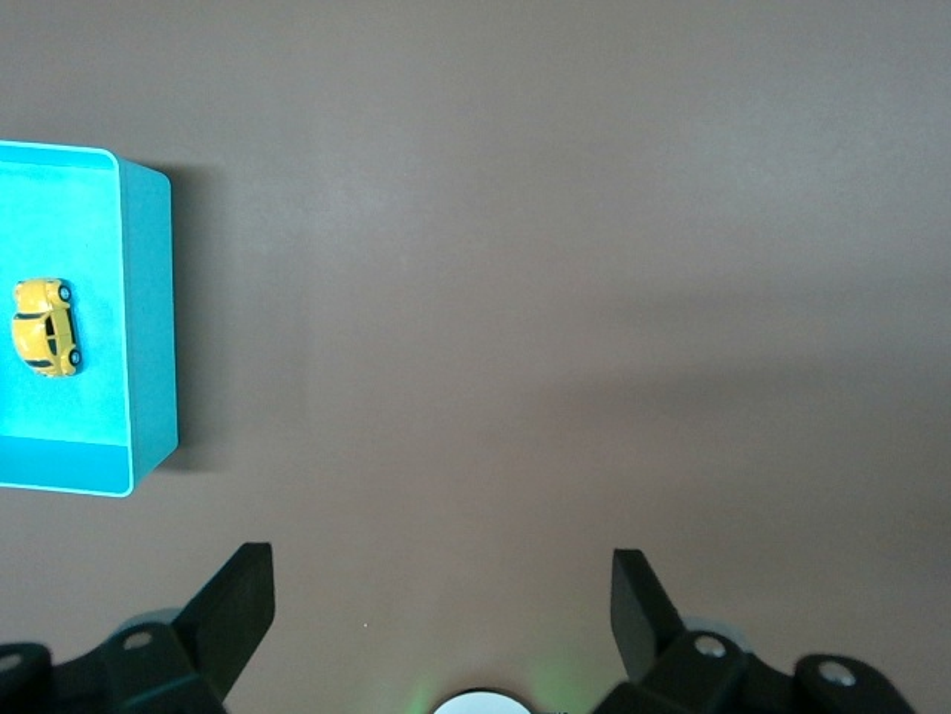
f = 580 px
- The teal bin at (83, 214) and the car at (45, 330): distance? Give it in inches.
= 5.0
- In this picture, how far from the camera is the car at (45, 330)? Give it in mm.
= 590
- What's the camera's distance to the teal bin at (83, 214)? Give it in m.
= 0.600
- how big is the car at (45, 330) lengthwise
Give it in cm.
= 10.4
